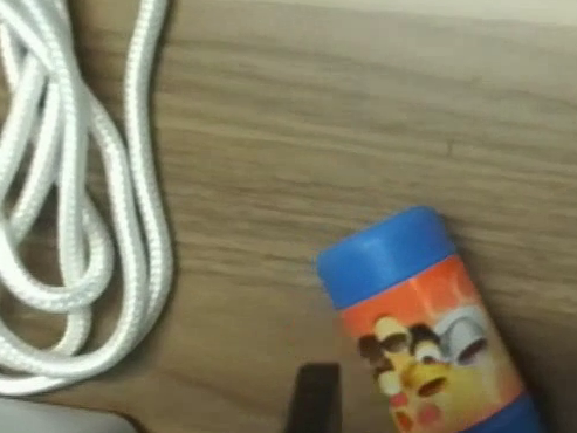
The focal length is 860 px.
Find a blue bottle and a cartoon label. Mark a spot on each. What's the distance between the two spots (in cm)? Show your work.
Blue bottle: pixel (393, 275), depth ≈ 20.2 cm
Cartoon label: pixel (420, 328), depth ≈ 20.3 cm
Offset across the image ≈ 1.4 cm
Depth offset = 20.3 - 20.2 = 0.1 cm
Distance = √(offset across the image² + depth offset²) = √(1.4² + 0.1²) = 1.4 cm
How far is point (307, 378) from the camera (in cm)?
14.7
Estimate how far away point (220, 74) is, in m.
0.228
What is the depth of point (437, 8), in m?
0.213
